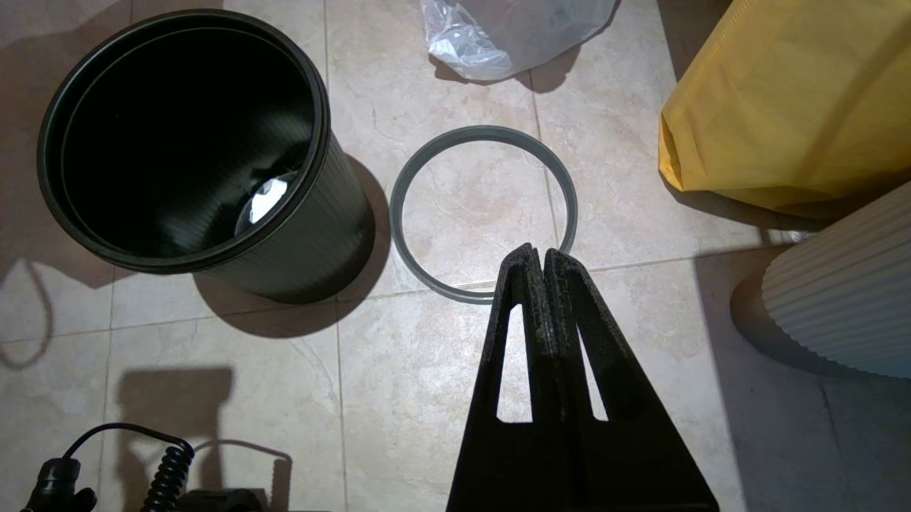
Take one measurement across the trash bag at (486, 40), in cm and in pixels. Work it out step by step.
Real size ≈ 23.3 cm
Opposite edges: (425, 40), (585, 40)
Size in the image = 585 − 425 = 160 px
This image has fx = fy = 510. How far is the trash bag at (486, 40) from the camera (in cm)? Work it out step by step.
Depth = focal length × real size ÷ size in the image = 510 × 23.3 ÷ 160 = 74.3 cm
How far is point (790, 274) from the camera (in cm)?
52.3
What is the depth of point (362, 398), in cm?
64.1
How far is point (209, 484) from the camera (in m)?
0.615
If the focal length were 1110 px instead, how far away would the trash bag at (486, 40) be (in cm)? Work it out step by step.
Depth = focal length × real size ÷ size in the image = 1110 × 23.3 ÷ 160 = 161.6 cm
